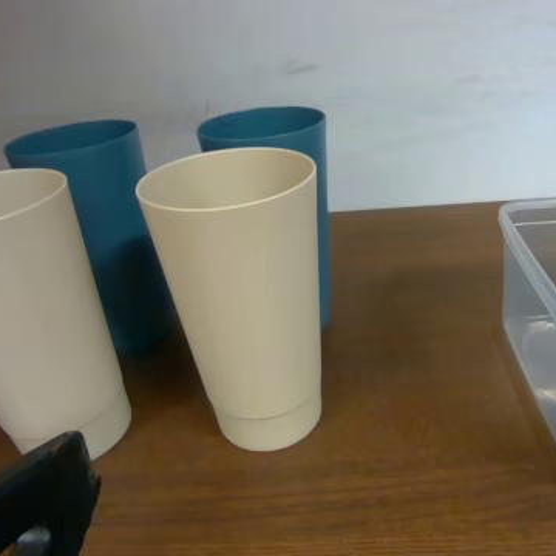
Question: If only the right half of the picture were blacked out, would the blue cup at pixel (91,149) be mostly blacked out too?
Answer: no

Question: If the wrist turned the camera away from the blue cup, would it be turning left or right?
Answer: right

